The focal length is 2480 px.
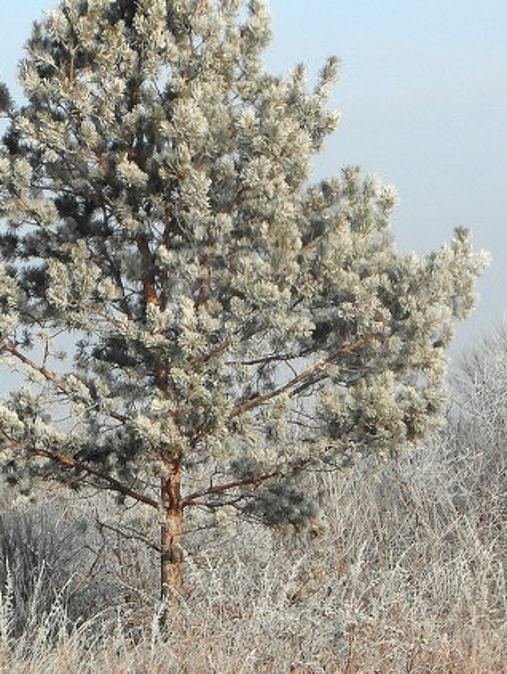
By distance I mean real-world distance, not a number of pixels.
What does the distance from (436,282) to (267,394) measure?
5.14 feet

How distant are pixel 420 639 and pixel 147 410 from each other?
4608mm

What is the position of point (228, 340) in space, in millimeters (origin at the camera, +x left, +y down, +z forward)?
(168, 22, 16862)

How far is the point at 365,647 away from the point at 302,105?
526 centimetres

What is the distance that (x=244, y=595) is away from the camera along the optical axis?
1904 centimetres

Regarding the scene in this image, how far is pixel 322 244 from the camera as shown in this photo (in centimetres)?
1678

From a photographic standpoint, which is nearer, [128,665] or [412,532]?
[128,665]

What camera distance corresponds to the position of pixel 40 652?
16.1 meters

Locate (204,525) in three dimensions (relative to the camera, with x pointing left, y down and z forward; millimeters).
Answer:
(358, 1381, 18284)

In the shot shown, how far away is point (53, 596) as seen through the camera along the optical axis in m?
21.7

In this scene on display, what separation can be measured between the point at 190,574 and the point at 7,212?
3248 mm

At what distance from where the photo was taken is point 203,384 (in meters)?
16.5

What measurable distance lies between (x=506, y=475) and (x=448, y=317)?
712cm

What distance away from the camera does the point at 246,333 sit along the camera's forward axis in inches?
661

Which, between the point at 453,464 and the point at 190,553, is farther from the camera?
the point at 453,464

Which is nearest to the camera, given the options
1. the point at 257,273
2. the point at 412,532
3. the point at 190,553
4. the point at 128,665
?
the point at 128,665

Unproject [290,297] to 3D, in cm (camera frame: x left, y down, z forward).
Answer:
(-26, -27, 1692)

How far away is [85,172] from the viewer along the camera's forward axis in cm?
1745

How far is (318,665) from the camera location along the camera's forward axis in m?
12.2

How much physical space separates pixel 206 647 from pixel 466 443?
43.8 ft

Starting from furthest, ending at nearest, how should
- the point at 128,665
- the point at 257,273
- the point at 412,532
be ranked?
the point at 412,532 → the point at 257,273 → the point at 128,665

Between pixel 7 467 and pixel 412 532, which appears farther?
pixel 412 532

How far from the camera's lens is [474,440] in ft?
86.2
